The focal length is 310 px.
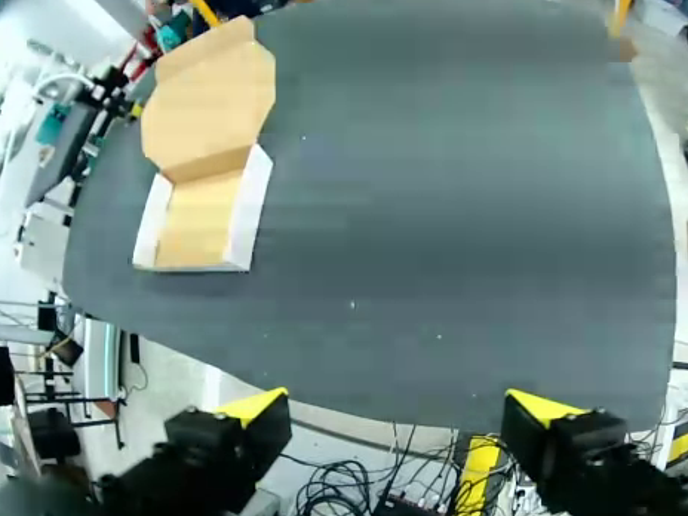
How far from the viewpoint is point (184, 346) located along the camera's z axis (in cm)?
35.7

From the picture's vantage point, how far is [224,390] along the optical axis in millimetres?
1174

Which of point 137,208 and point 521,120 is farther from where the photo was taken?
point 137,208

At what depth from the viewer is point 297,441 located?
92.3cm

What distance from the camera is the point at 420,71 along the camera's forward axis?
35.1 cm

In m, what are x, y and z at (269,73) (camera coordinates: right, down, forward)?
(-0.094, -0.213, 0.309)

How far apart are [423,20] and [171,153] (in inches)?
17.22

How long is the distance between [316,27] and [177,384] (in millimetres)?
1518

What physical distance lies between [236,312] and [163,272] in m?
0.159

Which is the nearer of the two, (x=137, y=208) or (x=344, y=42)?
(x=344, y=42)

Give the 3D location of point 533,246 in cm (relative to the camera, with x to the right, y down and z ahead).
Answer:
(17.5, -1.3, 25.2)

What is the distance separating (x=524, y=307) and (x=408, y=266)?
11.5 cm

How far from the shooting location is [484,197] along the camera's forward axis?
0.280 meters

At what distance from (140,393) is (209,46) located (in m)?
1.775

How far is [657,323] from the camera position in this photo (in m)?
0.184

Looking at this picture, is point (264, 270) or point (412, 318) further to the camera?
point (264, 270)

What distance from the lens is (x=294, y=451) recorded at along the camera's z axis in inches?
36.02

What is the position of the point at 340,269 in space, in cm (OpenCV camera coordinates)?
(-0.4, 1.1, 30.9)

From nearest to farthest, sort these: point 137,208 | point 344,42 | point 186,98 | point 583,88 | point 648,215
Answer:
point 648,215, point 583,88, point 186,98, point 344,42, point 137,208

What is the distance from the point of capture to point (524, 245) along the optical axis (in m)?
0.256

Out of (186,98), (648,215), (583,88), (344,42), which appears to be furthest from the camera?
(344,42)

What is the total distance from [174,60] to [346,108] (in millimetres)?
274

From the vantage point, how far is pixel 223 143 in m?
0.355
